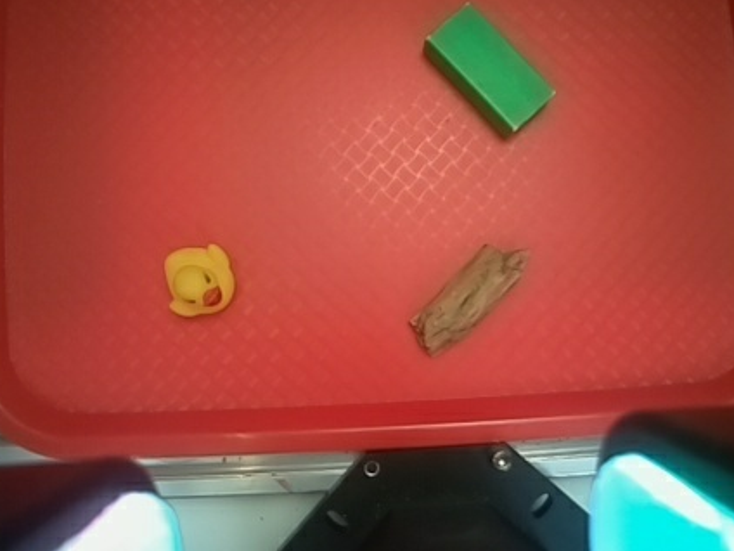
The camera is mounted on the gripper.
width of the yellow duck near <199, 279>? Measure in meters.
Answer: 0.031 meters
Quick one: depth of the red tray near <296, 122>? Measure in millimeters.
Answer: 274 millimeters
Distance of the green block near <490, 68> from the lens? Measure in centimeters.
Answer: 26.8 centimeters
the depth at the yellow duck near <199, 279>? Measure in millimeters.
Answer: 263 millimeters
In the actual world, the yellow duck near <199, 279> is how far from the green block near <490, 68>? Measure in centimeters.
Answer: 16.8 centimeters
